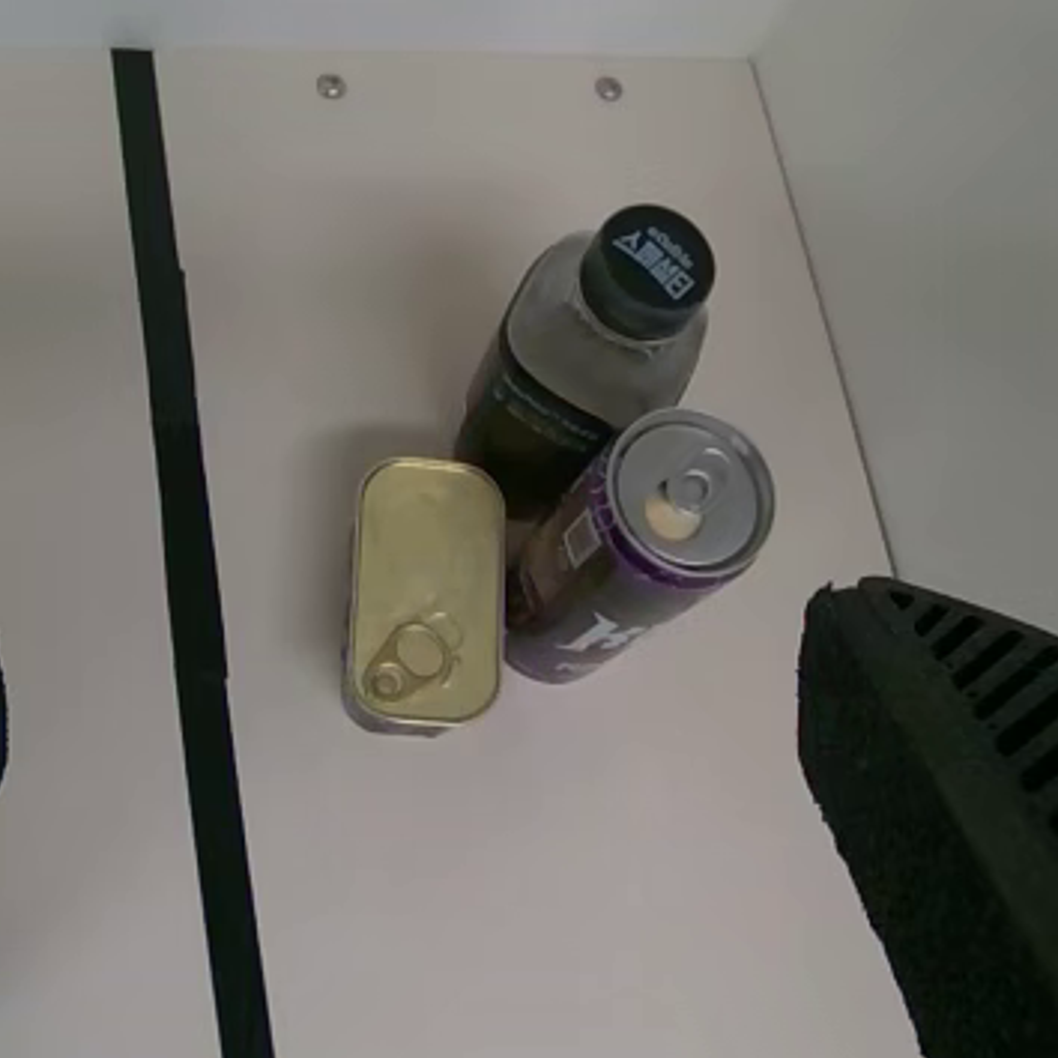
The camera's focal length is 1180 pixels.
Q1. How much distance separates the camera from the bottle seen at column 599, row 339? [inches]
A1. It's 14.9 inches away.

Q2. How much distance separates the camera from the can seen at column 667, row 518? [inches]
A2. It's 13.8 inches away.

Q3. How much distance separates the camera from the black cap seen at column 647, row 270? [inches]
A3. It's 14.2 inches away.

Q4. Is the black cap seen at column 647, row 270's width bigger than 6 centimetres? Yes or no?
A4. no

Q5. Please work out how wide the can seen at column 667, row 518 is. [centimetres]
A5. Maybe 5.1 centimetres.

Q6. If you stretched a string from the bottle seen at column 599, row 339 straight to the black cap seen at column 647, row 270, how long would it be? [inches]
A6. It's about 1.2 inches.

